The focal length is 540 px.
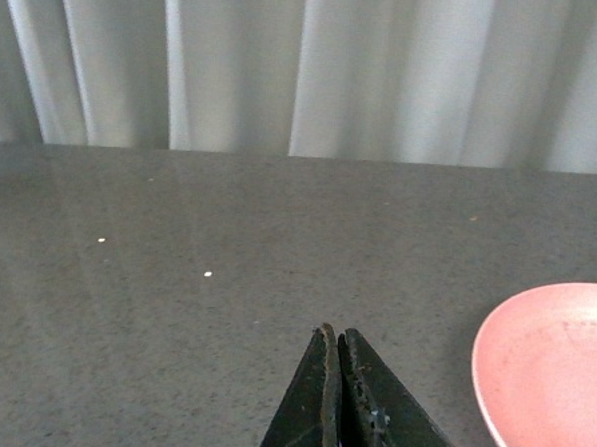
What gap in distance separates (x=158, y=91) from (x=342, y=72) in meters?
0.241

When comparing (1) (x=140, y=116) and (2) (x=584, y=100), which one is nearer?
(2) (x=584, y=100)

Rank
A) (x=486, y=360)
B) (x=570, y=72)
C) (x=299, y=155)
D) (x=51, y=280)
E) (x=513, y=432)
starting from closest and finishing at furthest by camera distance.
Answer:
(x=513, y=432)
(x=486, y=360)
(x=51, y=280)
(x=570, y=72)
(x=299, y=155)

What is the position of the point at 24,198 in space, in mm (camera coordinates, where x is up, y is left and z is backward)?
(29, 312, -598)

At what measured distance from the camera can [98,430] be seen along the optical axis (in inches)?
13.30

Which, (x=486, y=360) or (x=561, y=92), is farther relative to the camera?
(x=561, y=92)

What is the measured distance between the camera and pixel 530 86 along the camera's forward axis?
0.603 m

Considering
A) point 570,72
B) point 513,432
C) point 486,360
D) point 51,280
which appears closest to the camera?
point 513,432

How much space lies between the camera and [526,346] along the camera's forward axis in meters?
0.398

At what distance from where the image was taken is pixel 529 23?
0.562 m

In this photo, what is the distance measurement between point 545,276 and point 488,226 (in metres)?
0.089

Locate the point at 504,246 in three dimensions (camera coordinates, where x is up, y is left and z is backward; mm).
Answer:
(-22, -199, -521)

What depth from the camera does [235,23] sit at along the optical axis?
0.607m

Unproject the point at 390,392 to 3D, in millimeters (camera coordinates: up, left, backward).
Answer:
(-25, -14, -79)

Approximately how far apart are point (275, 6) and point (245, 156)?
0.188 meters

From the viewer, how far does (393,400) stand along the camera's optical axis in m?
0.077

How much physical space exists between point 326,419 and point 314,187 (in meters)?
0.554

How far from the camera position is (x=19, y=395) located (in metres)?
0.360

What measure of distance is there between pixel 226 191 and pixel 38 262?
0.215m

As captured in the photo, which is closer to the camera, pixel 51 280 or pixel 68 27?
pixel 51 280

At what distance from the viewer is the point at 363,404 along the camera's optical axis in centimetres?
7.7

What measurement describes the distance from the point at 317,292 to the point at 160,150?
1.200ft

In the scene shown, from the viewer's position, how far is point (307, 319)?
0.430 m
